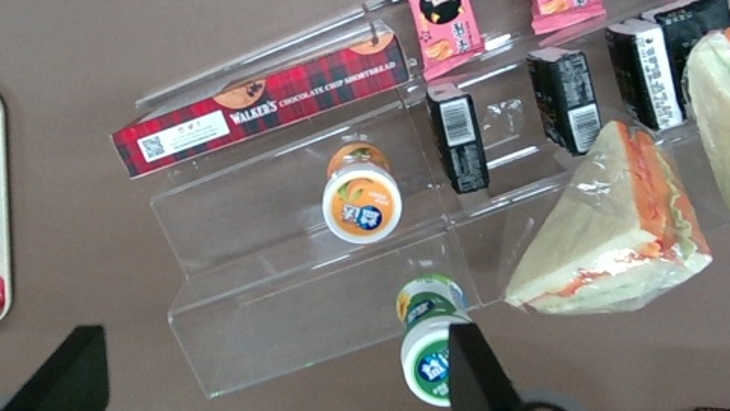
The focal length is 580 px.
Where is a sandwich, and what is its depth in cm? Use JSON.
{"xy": [620, 241], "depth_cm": 32.2}
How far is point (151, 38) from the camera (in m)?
0.558
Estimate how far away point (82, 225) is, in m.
0.600
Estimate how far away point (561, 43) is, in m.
0.465
